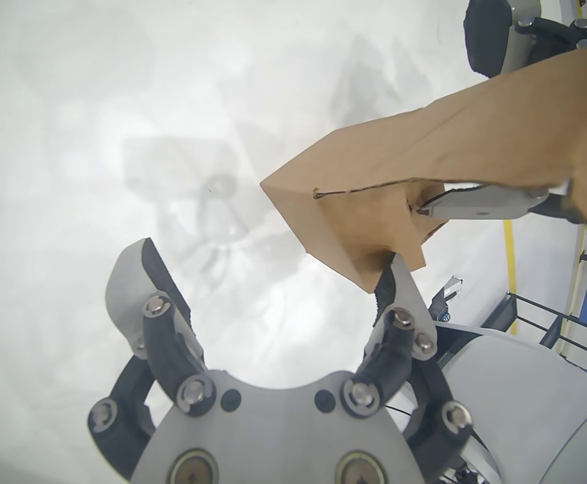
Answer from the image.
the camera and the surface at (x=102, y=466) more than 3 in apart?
yes
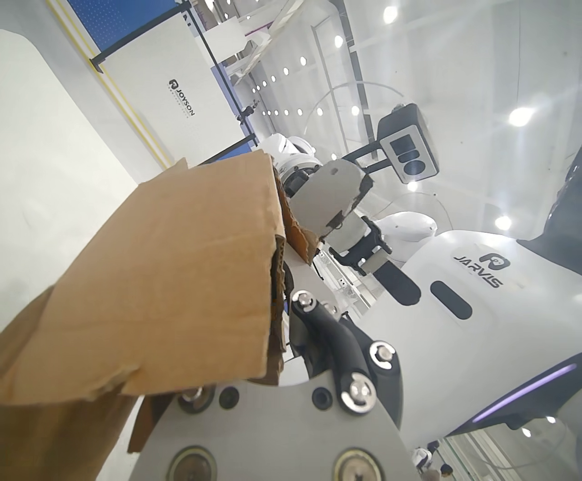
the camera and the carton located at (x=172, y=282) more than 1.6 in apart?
yes
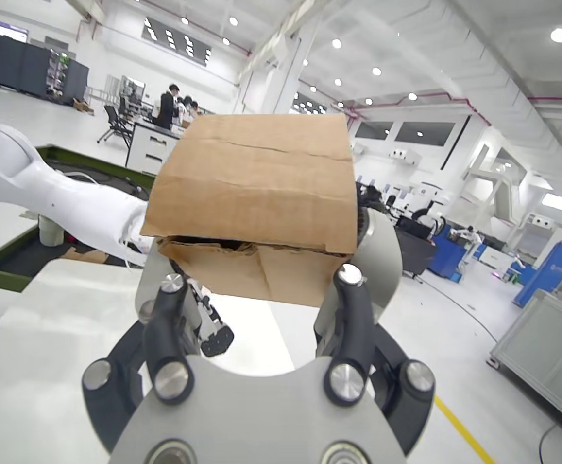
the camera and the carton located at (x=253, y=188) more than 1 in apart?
yes
